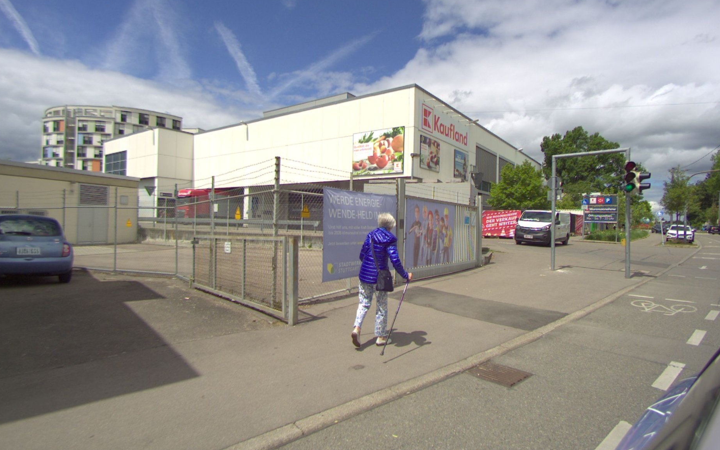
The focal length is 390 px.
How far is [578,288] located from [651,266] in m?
6.69

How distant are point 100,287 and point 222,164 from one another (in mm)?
39087

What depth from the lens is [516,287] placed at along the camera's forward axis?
9.00m

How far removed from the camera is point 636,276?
10957 mm

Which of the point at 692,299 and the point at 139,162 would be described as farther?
the point at 139,162

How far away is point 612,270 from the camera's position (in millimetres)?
12237

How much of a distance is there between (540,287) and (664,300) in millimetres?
2201

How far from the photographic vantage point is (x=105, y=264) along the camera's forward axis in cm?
1328

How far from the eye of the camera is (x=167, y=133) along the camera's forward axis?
46106 mm

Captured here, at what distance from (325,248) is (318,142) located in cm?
3011

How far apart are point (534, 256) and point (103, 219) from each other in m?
23.5

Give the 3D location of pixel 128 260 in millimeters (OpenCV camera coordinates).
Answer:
(-8875, 1315, 14590)

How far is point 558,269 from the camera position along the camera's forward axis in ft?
40.5

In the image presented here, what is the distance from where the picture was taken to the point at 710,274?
11.9m

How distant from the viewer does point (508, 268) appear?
41.4ft

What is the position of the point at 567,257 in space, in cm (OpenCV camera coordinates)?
(802, 121, 1519)

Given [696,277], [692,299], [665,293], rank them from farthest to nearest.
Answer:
1. [696,277]
2. [665,293]
3. [692,299]

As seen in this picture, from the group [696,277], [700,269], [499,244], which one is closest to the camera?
[696,277]

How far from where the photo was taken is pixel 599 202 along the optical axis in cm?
2881

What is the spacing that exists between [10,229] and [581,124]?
75.2 metres

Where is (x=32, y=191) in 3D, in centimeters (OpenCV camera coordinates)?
(-1682, -164, 1938)

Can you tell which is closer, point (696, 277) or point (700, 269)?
point (696, 277)

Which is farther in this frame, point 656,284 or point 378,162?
point 378,162
